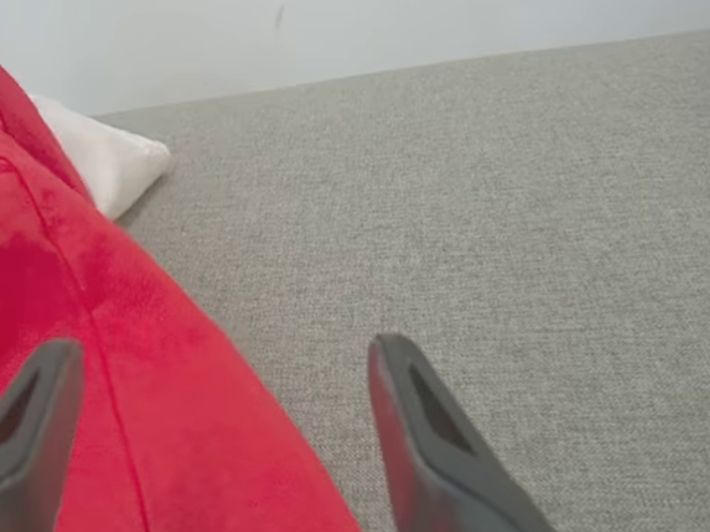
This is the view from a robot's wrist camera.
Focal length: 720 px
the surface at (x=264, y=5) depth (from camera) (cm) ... 55.8
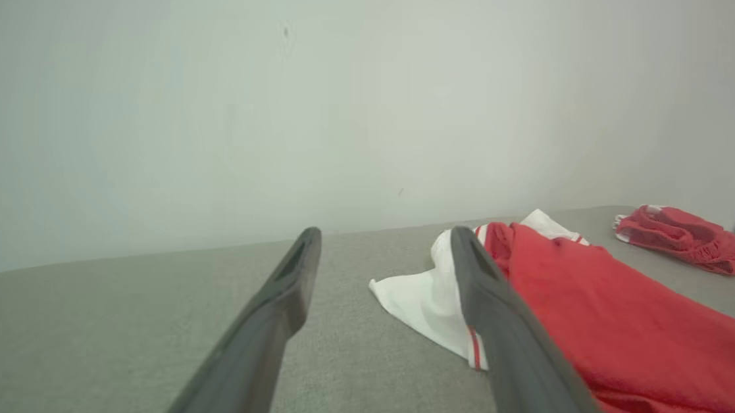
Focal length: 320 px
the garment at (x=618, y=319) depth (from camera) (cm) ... 20.3
